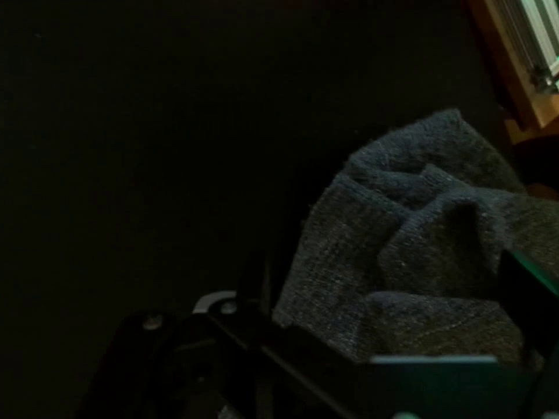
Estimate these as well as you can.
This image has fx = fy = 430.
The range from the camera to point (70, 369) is 14 inches.
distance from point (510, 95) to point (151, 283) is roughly 17 inches
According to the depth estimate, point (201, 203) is 14 inches from the camera.
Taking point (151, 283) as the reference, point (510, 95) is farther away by 5 inches.
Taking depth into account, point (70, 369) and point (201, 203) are 7 inches apart.
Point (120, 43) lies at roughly 12 inches from the camera.
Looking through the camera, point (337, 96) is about 14 inches away.
